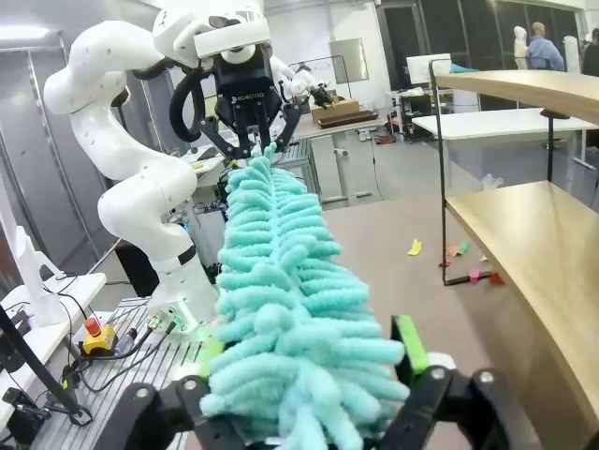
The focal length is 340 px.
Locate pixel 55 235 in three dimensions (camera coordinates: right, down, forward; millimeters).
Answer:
(-2486, 31, 2812)

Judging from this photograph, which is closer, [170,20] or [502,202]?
[170,20]

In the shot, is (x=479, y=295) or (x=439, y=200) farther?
(x=439, y=200)

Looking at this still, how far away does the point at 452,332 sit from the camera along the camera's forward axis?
0.445m

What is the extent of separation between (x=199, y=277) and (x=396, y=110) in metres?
5.245

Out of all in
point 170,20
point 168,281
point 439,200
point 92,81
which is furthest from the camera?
point 439,200

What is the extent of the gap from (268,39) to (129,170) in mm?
505

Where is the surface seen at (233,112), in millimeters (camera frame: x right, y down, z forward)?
(-80, -145, 388)

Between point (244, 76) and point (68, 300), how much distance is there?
0.843 meters

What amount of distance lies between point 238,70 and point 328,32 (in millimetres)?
5865

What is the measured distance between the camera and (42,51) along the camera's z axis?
2433mm

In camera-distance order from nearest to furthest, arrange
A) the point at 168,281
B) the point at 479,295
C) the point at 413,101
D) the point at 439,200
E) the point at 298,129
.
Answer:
the point at 479,295 → the point at 168,281 → the point at 439,200 → the point at 298,129 → the point at 413,101

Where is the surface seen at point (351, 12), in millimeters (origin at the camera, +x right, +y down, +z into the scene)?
(920, -3896, 5059)

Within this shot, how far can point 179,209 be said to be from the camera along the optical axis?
2.300 metres

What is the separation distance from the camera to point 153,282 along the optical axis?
2162 millimetres

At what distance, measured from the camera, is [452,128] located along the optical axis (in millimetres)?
1549

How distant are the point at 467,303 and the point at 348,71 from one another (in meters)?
5.892

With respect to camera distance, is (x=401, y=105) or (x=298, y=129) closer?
(x=298, y=129)

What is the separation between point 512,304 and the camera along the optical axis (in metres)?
0.454

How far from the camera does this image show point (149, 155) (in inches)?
27.43

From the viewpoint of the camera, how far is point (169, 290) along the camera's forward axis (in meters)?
0.759

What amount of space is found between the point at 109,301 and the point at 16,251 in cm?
213.8

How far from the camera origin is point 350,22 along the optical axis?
5154 millimetres
